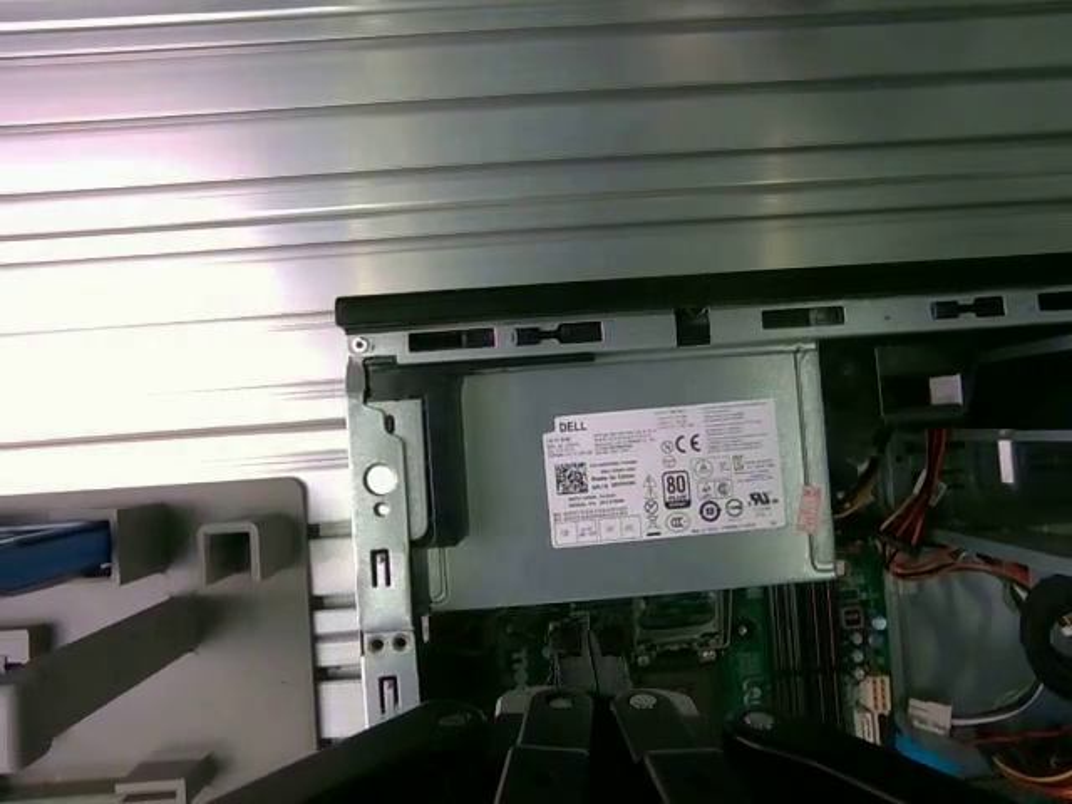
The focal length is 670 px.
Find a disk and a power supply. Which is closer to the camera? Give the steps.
Disk: pixel (49, 555), depth ≈ 28.4 cm
Power supply: pixel (637, 486), depth ≈ 21.6 cm
Depths: 21.6 < 28.4
Closer: power supply
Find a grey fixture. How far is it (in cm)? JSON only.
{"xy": [170, 672], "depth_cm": 35.7}
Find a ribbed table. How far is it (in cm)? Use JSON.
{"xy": [505, 136], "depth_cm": 38.0}
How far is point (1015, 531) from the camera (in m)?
0.300
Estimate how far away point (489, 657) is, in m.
0.350
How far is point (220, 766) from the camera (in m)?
0.356
